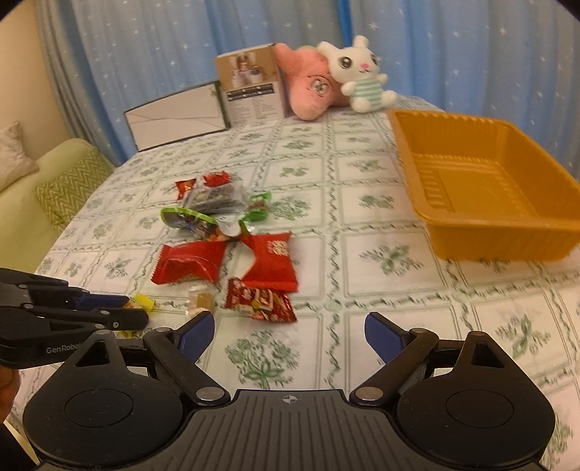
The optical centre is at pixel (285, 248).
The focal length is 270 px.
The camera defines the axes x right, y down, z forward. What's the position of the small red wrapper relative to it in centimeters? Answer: (-2.1, 3.5, 18.9)
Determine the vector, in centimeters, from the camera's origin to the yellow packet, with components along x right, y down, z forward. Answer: (-13.1, 4.7, 22.0)
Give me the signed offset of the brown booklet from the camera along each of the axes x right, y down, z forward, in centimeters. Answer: (-8.6, -36.6, 52.5)
